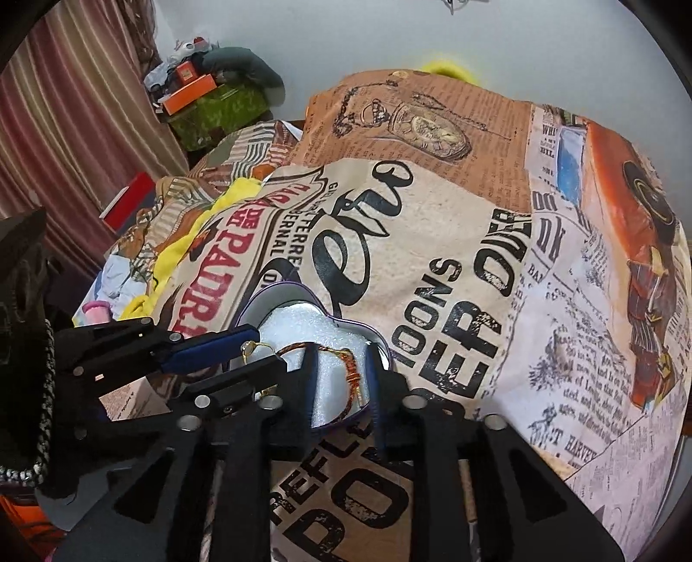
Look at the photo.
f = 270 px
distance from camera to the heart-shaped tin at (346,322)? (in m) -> Around 0.159 m.
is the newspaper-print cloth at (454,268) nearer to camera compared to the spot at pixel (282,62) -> Yes.
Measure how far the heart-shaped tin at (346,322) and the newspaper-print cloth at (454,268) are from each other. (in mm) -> I get 84 mm.
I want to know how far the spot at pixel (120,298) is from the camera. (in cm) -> I'd say 53.2 cm.
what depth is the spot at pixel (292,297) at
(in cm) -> It's about 17.6 cm away.
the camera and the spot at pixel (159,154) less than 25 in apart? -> No.
